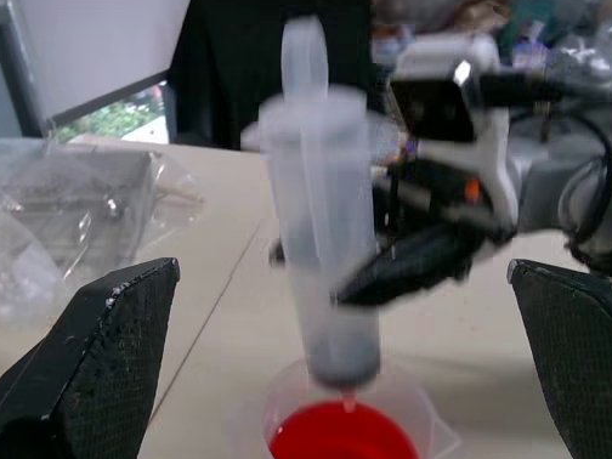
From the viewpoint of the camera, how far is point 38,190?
1.473 ft

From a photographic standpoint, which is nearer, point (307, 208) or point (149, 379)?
point (149, 379)

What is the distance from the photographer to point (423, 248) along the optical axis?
202 mm

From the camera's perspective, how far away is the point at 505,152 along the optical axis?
0.226 m

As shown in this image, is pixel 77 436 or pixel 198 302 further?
pixel 198 302

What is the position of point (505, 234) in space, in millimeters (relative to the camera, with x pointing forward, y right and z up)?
(222, 92, -3)

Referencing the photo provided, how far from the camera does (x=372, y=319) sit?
0.215 metres

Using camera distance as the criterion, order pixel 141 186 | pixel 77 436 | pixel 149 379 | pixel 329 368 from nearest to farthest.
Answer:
pixel 77 436, pixel 149 379, pixel 329 368, pixel 141 186

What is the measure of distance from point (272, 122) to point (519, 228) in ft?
0.585

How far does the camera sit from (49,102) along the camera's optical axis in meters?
0.935

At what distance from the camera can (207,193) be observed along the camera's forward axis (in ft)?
2.040

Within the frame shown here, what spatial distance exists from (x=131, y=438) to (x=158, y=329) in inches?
0.80

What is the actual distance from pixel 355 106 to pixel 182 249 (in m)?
0.380

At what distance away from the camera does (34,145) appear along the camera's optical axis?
21.02 inches

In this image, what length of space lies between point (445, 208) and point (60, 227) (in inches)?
13.68

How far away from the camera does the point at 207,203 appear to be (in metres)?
0.602

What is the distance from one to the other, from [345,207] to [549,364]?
0.105 metres

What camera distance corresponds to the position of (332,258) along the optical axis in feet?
0.622

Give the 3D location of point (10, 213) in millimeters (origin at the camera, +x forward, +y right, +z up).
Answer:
(415, -261, 15)

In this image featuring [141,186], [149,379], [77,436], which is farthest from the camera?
[141,186]

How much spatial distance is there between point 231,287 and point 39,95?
696 millimetres

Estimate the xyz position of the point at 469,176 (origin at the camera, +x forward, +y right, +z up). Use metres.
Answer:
(0.230, 0.078, 0.025)

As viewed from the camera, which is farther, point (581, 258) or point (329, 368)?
point (581, 258)
